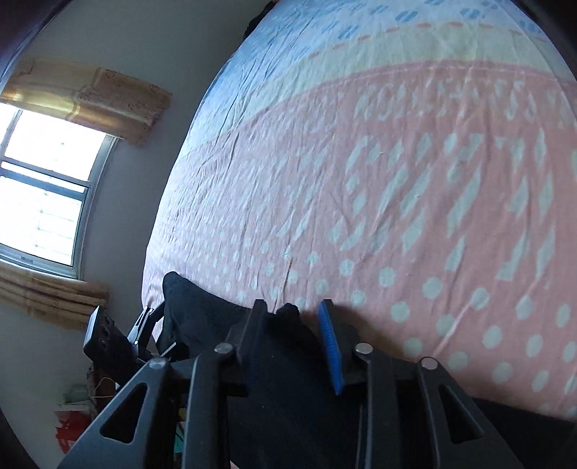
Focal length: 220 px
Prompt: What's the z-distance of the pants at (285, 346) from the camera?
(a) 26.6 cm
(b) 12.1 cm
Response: b

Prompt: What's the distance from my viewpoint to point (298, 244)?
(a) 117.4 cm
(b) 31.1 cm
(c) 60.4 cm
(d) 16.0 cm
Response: d

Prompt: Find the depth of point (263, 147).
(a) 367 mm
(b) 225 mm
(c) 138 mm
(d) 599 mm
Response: b

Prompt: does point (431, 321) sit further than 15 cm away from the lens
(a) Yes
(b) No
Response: b

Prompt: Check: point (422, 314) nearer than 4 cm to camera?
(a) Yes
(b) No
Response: b

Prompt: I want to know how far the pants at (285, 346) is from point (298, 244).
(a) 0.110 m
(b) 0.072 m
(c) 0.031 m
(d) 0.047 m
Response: b

